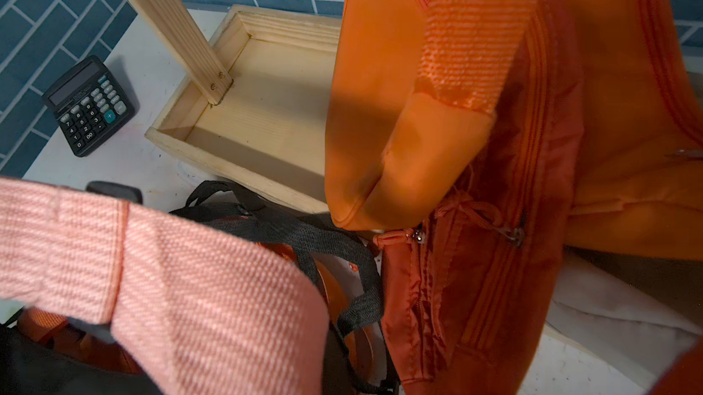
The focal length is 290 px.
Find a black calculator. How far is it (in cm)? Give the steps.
Location: (88, 102)
Edge pixels: (59, 125), (118, 83)
Size in pixels = √((118 - 59)² + (125 - 83)²) = 72 px
Real size ≈ 11.8 cm
Depth = focal length · real size / size in pixels = 290 · 11.8 / 72 = 47.5 cm
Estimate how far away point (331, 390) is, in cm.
9.1
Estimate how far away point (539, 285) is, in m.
0.152
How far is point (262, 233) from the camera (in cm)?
29.3
